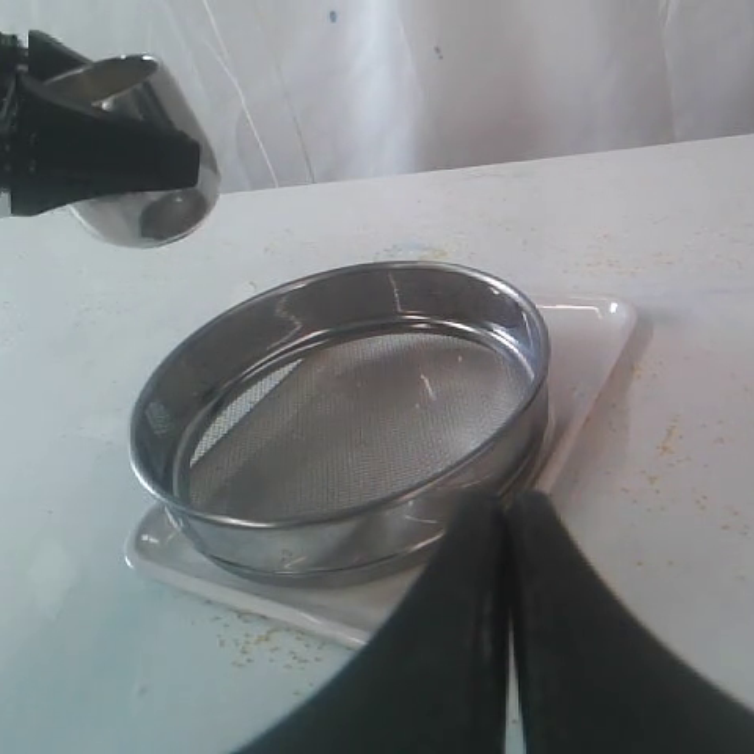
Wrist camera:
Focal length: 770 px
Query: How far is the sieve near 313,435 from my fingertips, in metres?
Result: 0.320 metres.
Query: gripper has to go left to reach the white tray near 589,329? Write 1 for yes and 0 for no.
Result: 0
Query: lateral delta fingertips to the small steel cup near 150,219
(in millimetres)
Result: Left 128 millimetres.
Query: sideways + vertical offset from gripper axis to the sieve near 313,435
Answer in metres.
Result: Left 0.096 metres and down 0.121 metres.
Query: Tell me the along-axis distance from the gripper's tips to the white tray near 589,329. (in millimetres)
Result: 337 millimetres.
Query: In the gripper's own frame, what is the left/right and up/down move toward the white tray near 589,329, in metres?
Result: Right 0.061 metres and down 0.080 metres.
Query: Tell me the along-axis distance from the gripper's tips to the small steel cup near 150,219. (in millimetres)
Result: 194 millimetres.
